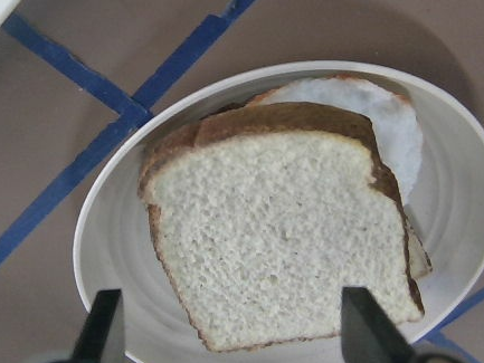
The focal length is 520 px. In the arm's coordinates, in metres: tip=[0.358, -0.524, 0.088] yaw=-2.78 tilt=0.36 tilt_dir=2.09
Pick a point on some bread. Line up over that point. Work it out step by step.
Bread: pixel (273, 200)
Where the gripper would land: (214, 215)
Gap right in the picture ≈ 0.022 m
Gap up in the picture ≈ 0.009 m
Picture right, in the arm's axes = (cos(yaw), sin(yaw)) = (cos(-2.78), sin(-2.78)) = (-0.935, -0.354)
Picture up, in the arm's axes = (-sin(yaw), cos(yaw)) = (0.354, -0.935)
Move = gap right * picture right + gap up * picture up = 0.022 * (-0.935, -0.354) + 0.009 * (0.354, -0.935) = (-0.017, -0.016) m
Goal = tip + move = (0.358, -0.524) + (-0.017, -0.016) = (0.341, -0.540) m
Distance to move = sqrt((-0.017)^2 + (-0.016)^2) = 0.023 m
Lined up before the move (within 0.02 m)? 0.023 >= 0.02, so no
